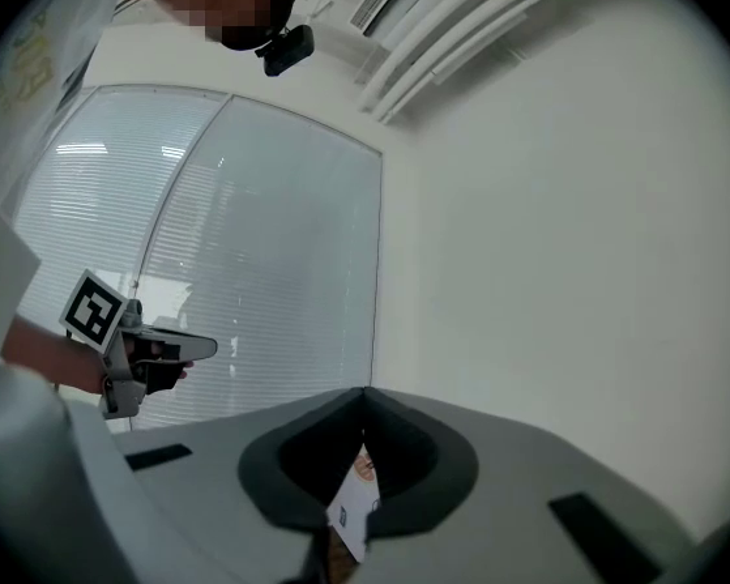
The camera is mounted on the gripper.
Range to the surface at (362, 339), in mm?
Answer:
Approximately 947 millimeters.
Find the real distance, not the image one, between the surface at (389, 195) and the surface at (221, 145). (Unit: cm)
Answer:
Approximately 96.6 centimeters.
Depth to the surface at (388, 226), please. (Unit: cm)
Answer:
Approximately 110.1 centimeters.
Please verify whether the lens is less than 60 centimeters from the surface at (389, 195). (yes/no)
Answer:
No.
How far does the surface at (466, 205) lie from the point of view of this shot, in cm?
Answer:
Approximately 89.4 centimeters.
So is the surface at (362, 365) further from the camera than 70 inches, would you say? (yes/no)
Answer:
No.
